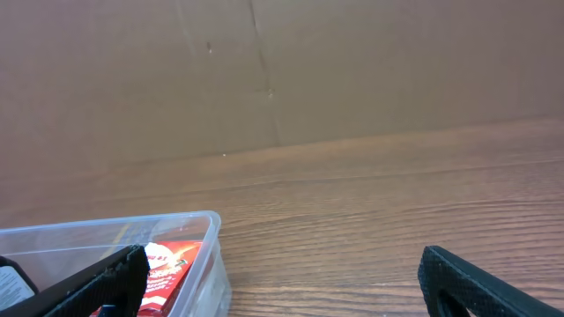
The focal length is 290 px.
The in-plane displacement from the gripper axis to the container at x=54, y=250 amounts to 26.5 cm to the left and 16.5 cm down.
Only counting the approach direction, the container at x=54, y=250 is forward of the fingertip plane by 18.2 cm.
